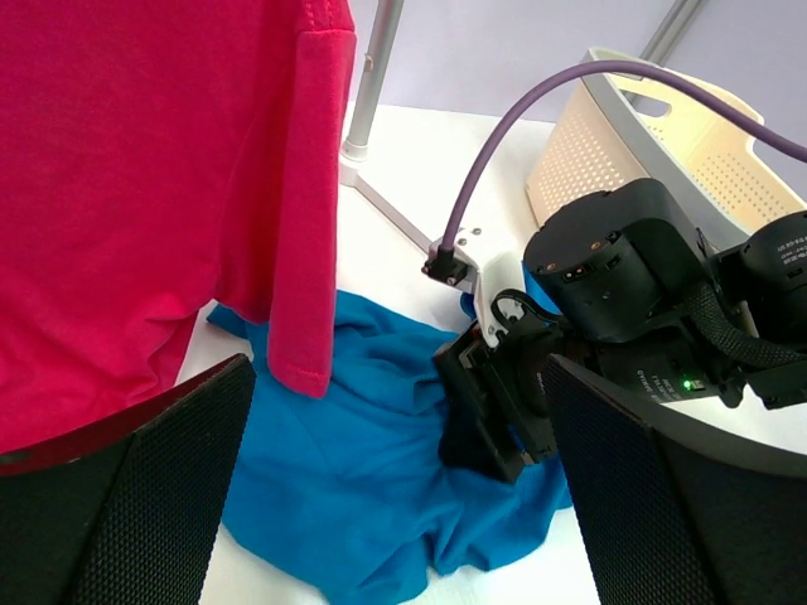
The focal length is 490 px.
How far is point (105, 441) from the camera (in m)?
0.083
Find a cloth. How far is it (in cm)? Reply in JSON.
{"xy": [346, 498], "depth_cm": 29.2}
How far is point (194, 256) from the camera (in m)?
0.291
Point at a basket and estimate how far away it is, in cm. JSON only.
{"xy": [603, 145], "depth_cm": 52.6}
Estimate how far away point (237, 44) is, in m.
0.203
